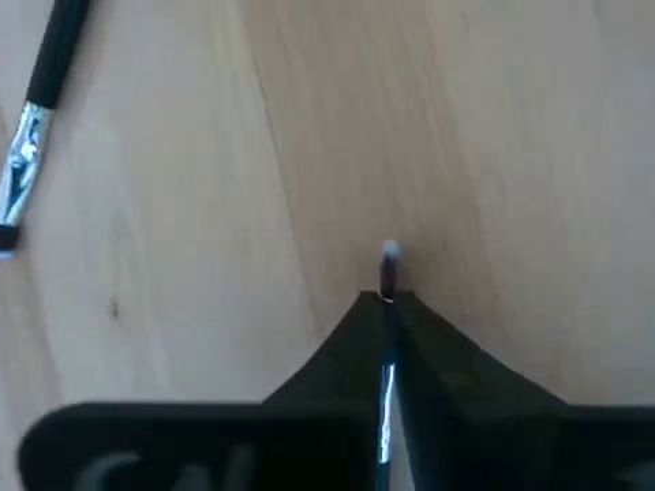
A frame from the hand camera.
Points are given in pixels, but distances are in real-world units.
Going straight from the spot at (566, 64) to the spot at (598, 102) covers 0.3 inches.
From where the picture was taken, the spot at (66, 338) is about 4.5 inches away.
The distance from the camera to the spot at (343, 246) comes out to 3.6 inches.
